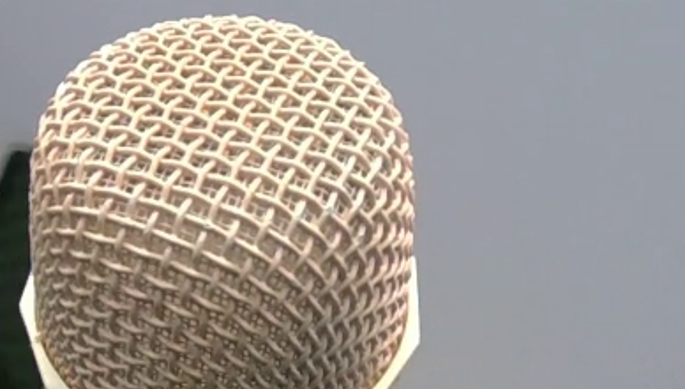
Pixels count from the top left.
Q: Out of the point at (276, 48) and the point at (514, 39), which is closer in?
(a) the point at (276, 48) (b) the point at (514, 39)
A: a
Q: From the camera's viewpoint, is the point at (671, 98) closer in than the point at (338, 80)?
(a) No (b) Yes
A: a
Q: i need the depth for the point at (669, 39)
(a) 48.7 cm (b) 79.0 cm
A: a
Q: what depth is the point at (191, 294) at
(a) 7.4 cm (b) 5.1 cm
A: a
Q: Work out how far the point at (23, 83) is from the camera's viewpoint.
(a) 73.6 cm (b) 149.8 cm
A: a
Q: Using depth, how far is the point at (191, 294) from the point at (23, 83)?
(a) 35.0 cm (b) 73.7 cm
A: b
